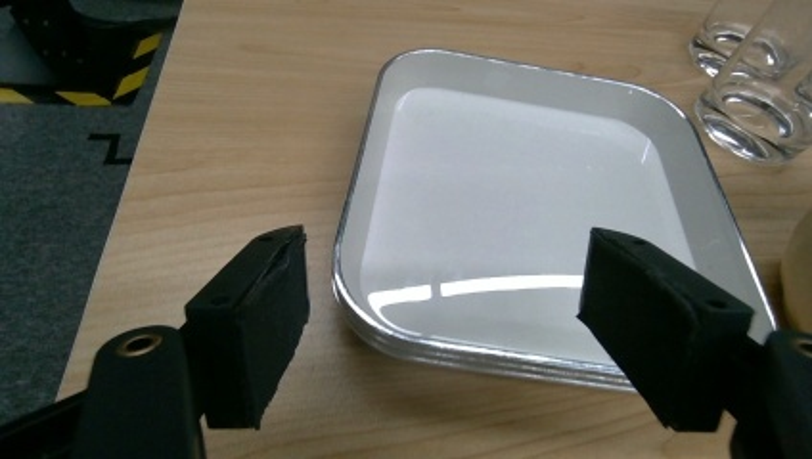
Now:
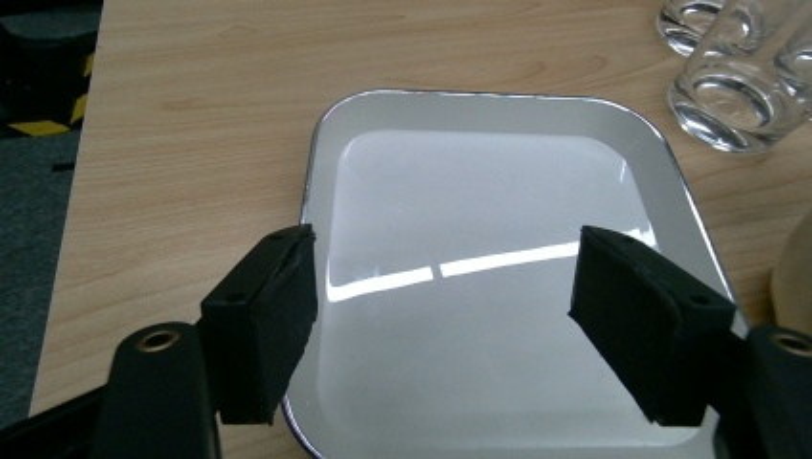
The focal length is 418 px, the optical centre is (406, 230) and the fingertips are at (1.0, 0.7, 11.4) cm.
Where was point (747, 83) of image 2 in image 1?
[771, 103]
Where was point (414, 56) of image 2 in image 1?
[466, 40]
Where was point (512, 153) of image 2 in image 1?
[550, 127]
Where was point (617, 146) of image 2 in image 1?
[648, 132]
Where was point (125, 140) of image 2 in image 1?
[203, 68]
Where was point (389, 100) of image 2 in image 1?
[445, 60]
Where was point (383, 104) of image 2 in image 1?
[439, 62]
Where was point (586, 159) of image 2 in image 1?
[619, 141]
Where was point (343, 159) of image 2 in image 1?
[398, 109]
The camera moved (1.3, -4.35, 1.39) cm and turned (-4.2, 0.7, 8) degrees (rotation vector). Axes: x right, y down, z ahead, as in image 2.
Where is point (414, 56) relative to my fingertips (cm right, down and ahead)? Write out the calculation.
In image 1: (466, 40)
Lens distortion: small
Corrected for the turn = (466, 40) rotated by (4.2, -0.7, -8) degrees = (433, -4)
Disparity in y = -4 - 56 = -60 px
Pixels from centre = -4 - 230 = -234 px
Depth = (focal length × move down - pixels from centre × move ahead) / disparity = (418 × (-4.35) - (-234) × 1.39) / (-60) = (-1818.3 - (-325.26)) / (-60) = -1493.04 / (-60) = 24.9 cm
Right of the camera = (x - centre x) × depth / focal length = (414 - 406) × 24.9 / 418 = 0.5 cm
Down from the camera = (y - centre y) × depth / focal length = (56 - 230) × 24.9 / 418 = -10.4 cm
From the fingertips = (right, down, depth) - fingertips = (0.5, -10.4, 24.9) - (1.0, 0.7, 11.4) = (-0.5, -11.1, 13.5) cm
Between the fingers? no
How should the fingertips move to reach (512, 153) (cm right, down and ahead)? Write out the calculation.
In image 1: (550, 127)
Lens distortion: small
Corrected for the turn = (550, 127) rotated by (4.2, -0.7, -8) degrees = (529, 75)
Disparity in y = 75 - 153 = -78 px
Pixels from centre = 75 - 230 = -155 px
Depth = (focal length × move down - pixels from centre × move ahead) / disparity = (418 × (-4.35) - (-155) × 1.39) / (-78) = (-1818.3 - (-215.45)) / (-78) = -1602.85 / (-78) = 20.5 cm
Right of the camera = (x - centre x) × depth / focal length = (512 - 406) × 20.5 / 418 = 5.2 cm
Down from the camera = (y - centre y) × depth / focal length = (153 - 230) × 20.5 / 418 = -3.8 cm
From the fingertips = (right, down, depth) - fingertips = (5.2, -3.8, 20.5) - (1.0, 0.7, 11.4) = (4.2, -4.5, 9.1) cm
Between the fingers? no
